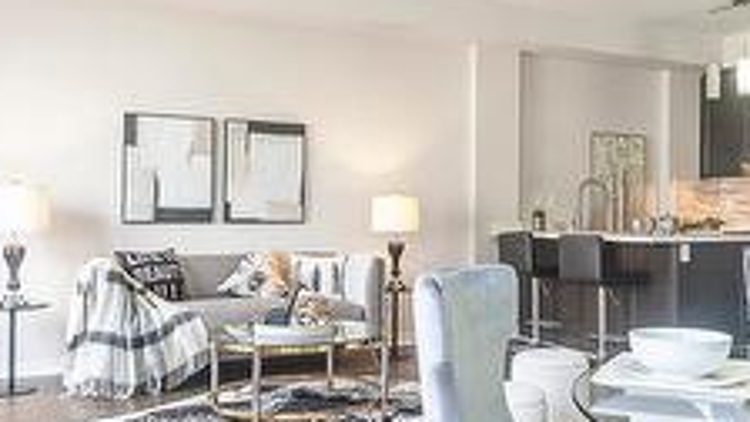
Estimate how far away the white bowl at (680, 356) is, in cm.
159.3
